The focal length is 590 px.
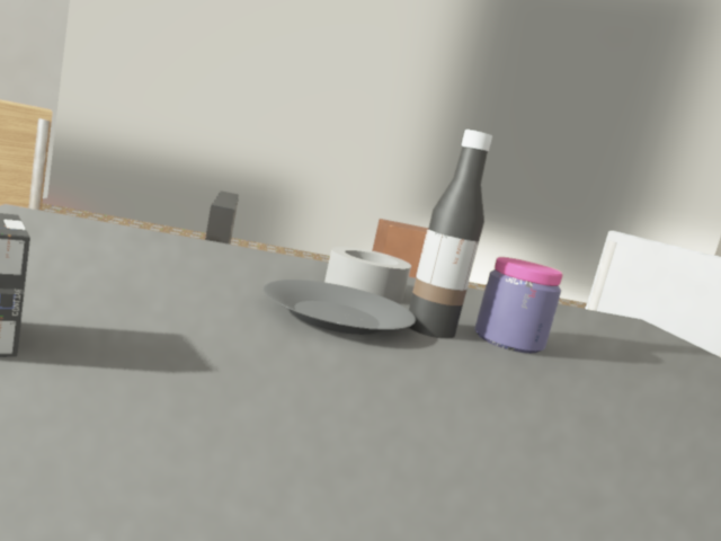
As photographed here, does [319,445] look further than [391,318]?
No

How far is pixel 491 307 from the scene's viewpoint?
27.03 inches

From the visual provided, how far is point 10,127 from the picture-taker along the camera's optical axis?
5.092 ft

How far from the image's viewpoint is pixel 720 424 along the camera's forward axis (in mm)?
583

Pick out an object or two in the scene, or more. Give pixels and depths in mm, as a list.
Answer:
- jar [518, 304]: 667 mm
- bottle [451, 245]: 646 mm
- plate [338, 307]: 689 mm

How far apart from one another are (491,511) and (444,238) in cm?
35.6

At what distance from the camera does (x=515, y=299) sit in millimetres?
667

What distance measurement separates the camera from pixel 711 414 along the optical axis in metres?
0.61

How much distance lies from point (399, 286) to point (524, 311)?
0.18 m

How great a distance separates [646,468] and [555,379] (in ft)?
0.57

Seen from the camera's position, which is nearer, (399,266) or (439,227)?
(439,227)

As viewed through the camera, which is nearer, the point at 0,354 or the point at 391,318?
the point at 0,354

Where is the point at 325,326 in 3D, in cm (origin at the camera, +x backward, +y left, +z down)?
(-60.1, 3.6, 5.7)

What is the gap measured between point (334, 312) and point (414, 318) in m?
0.09

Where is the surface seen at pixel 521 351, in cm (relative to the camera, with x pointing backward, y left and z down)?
(-67.9, -18.5, 9.3)

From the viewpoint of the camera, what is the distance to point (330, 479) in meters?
0.33

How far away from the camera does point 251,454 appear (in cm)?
34.0

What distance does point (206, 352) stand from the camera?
1.565ft
